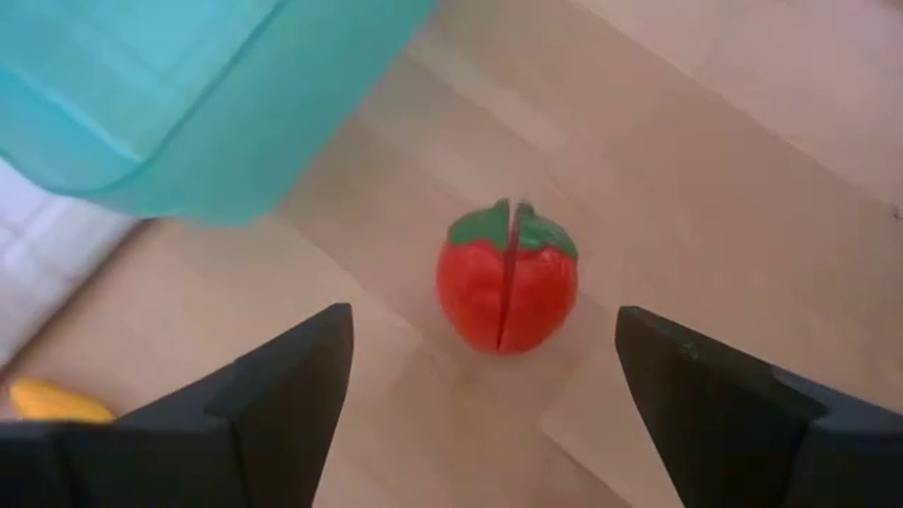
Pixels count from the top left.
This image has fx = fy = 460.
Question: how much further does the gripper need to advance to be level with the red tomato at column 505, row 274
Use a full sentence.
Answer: Ignoring sideways offset, the red tomato at column 505, row 274 is ahead of the fingertips along the gripper's axis by 2.2 centimeters.

